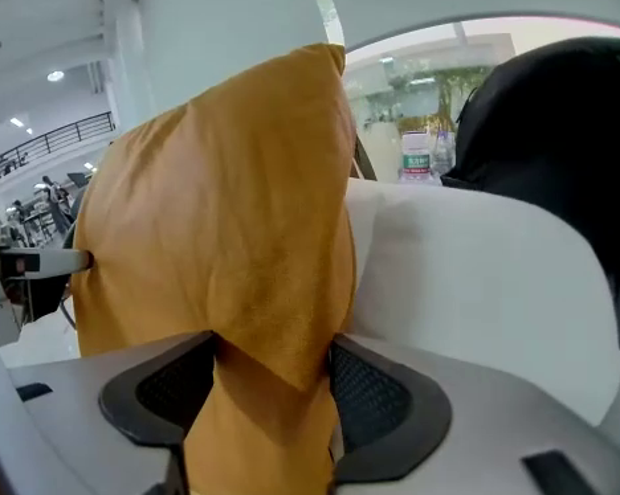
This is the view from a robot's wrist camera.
When you look at this photo, can you tell me which of the two, the surface at <431, 78> or the surface at <168, 105>, is positioned farther away from the camera that took it?
The surface at <168, 105>.
When you look at this photo, can you tell me which of the two, the surface at <417, 294> or the surface at <174, 371>, is positioned farther away from the camera that took it?
The surface at <417, 294>.
When you look at this photo, can you tell me which of the two, the surface at <433, 189> or the surface at <160, 62>, is positioned farther away from the camera that took it?
The surface at <160, 62>.
What is the Euclidean distance between the surface at <168, 105> and the surface at <174, 371> (centimeters)?
Approx. 167.5 centimeters.
